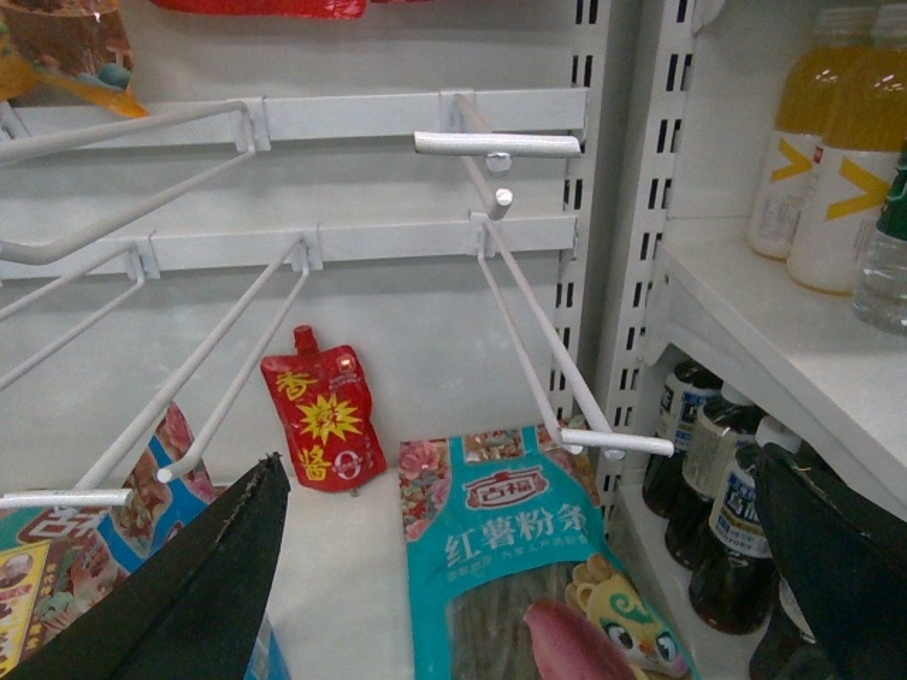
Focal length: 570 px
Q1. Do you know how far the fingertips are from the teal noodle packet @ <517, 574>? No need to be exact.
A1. It measures 0.37 m.

